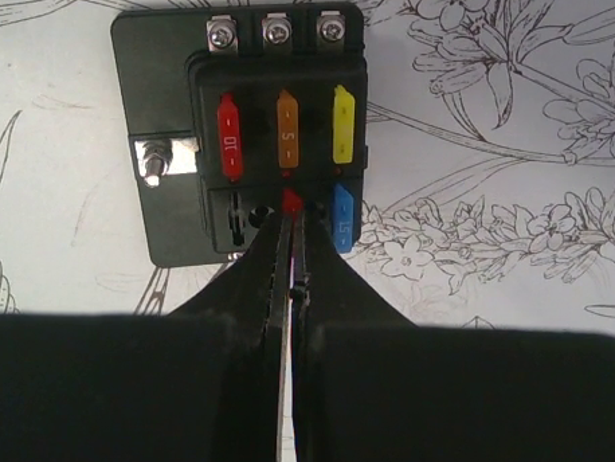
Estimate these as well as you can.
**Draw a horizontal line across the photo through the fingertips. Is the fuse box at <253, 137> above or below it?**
Above.

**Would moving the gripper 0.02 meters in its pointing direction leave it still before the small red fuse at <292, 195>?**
No.

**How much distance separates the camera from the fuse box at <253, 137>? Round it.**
0.14 meters.

